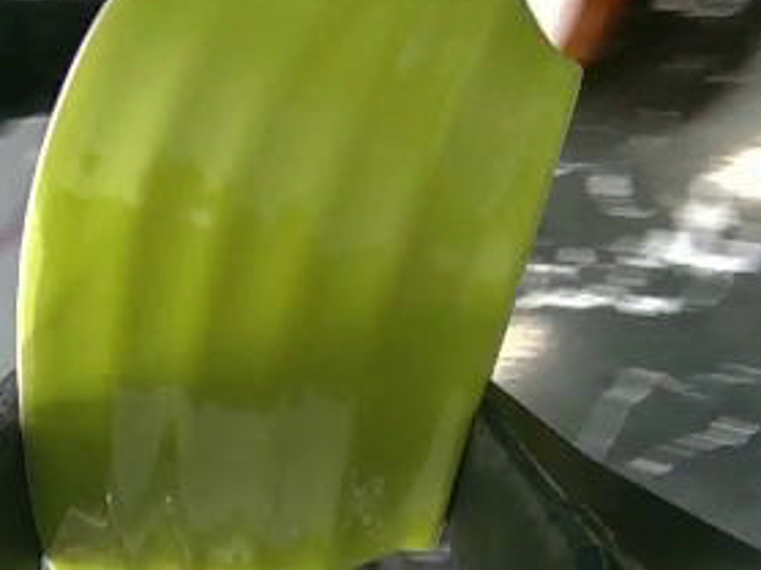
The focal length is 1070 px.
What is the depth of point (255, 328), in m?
0.113
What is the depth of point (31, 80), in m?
0.515
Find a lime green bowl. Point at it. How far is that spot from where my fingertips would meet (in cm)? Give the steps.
Where the fingertips would meet: pixel (251, 393), depth ≈ 14.9 cm
Lime green bowl: pixel (298, 154), depth ≈ 11.1 cm
Ahead = object depth - fingertip depth = 11.1 - 14.9 = -3.8 cm
Right of the fingertips ≈ 0.5 cm
Down from the fingertips ≈ -3.0 cm
Straight-line distance = √(ahead² + right² + down²) = √((-3.8)² + 0.5² + (-3.0)²) = 4.9 cm
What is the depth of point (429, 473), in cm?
12.6
